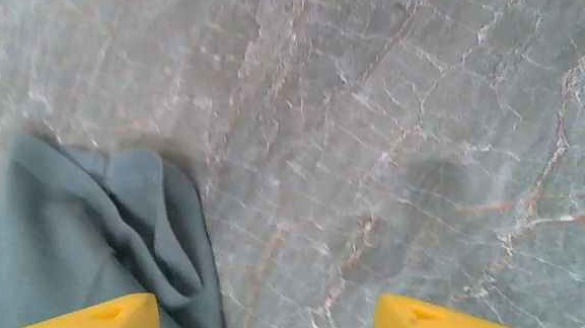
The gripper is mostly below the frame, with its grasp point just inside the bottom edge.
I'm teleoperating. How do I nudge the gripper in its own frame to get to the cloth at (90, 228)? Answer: Go 108 millimetres left, 71 millimetres down and 134 millimetres forward.
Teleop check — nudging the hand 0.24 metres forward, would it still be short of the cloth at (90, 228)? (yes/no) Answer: No.
